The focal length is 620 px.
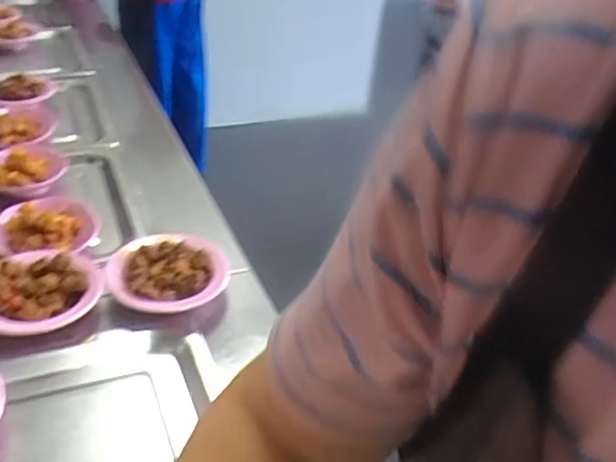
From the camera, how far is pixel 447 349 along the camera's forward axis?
23.2 centimetres

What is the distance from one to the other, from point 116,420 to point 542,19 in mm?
545

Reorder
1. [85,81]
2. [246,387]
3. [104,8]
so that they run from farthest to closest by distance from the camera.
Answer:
[104,8] → [85,81] → [246,387]

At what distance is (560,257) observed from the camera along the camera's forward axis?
0.644ft

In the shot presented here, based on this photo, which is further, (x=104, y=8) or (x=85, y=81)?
(x=104, y=8)

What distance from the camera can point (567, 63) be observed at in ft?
0.62

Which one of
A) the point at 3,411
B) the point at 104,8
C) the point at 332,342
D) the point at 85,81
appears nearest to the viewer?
the point at 332,342

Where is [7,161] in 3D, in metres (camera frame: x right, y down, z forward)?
(-0.419, -0.097, 0.838)

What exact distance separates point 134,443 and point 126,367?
9.4cm

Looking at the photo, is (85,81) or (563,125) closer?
(563,125)

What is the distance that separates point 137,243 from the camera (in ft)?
2.46

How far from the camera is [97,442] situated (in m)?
0.58

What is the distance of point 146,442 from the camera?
58.8cm

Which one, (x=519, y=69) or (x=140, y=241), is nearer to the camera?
(x=519, y=69)

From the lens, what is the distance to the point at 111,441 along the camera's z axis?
581mm

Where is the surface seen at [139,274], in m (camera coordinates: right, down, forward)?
(-0.195, 0.050, 0.704)

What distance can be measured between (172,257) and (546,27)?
0.60 m

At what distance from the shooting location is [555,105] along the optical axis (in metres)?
0.19

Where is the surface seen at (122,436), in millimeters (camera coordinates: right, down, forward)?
(-180, 199, 589)

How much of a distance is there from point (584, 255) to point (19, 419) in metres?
0.56

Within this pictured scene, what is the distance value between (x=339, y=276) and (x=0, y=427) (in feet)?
1.49

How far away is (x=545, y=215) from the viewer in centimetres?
19.5

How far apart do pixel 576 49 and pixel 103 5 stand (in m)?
1.41
